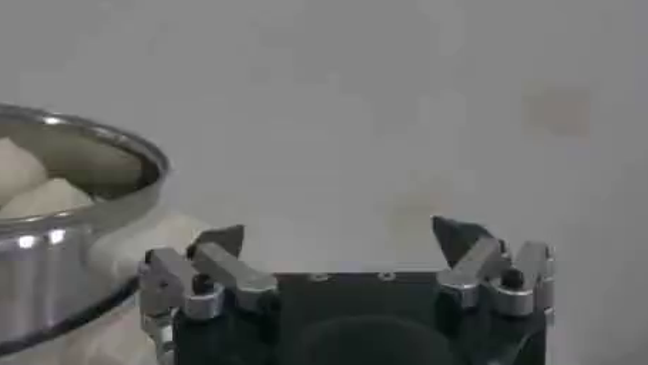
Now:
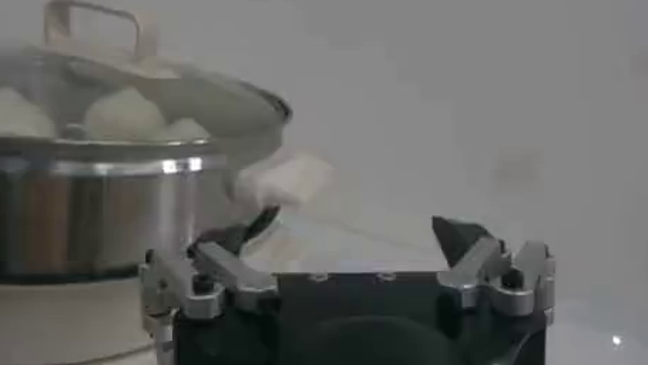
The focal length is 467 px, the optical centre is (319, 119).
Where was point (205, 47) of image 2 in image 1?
[111, 88]
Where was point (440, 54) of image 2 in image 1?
[343, 101]
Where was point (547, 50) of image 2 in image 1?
[441, 99]
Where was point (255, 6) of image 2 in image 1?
[163, 48]
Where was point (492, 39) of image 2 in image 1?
[390, 87]
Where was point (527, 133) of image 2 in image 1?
[425, 177]
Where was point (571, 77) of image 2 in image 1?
[463, 125]
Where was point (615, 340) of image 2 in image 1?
out of view
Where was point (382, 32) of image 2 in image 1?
[288, 77]
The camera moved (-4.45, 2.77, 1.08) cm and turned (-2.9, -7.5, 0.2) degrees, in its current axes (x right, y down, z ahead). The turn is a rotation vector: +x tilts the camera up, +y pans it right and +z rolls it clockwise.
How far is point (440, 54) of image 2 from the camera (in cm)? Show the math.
Same point in image 1: (343, 101)
Lens distortion: small
Without the rotation = (343, 101) rotated by (2.9, 7.5, -0.2) degrees = (405, 77)
Shift in x = 405 - 440 = -35 px
Pixels from centre = 405 - 319 = 86 px
Depth = (focal length × move right - pixels from centre × move ahead) / shift = (467 × (-4.45) - 86 × 1.08) / (-35) = (-2078.15 - 92.88) / (-35) = -2171.03 / (-35) = 62.0 cm
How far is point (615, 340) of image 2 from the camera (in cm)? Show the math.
Same point in image 1: out of view, so can't triangulate
Estimated depth ≈ 52.1 cm
